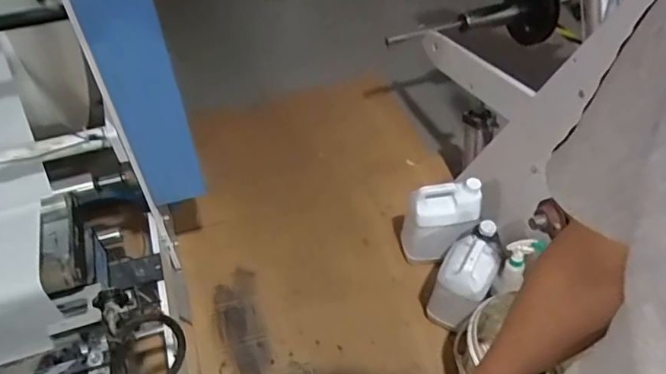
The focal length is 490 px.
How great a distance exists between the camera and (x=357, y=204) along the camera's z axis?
64.38 inches

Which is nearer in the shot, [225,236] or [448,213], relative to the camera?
[448,213]

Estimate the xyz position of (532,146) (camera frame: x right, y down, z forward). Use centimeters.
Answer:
(49.1, -10.0, 124.2)

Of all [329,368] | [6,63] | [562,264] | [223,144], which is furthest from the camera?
[223,144]

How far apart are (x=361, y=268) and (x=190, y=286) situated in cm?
50.4

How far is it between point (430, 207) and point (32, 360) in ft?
3.19

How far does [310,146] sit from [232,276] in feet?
1.66

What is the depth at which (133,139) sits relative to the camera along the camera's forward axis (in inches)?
65.90

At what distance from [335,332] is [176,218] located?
1.994 ft

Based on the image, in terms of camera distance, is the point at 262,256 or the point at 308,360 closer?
the point at 308,360

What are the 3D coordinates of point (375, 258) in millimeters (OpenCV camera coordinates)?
(129, 219, 1500)

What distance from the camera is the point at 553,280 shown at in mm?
419

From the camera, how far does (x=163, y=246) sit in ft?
4.41

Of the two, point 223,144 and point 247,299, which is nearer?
point 247,299

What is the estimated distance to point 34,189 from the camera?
3.691 ft

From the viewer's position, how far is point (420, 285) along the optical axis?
1482 millimetres

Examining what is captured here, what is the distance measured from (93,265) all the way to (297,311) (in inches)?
22.58

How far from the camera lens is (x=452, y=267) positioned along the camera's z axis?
1.22 meters

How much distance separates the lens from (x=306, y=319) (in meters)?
1.38

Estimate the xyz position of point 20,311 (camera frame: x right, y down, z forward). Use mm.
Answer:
(-622, 248, 948)

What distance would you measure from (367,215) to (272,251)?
331mm

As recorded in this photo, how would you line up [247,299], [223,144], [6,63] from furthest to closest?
[223,144], [247,299], [6,63]

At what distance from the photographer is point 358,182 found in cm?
168.2
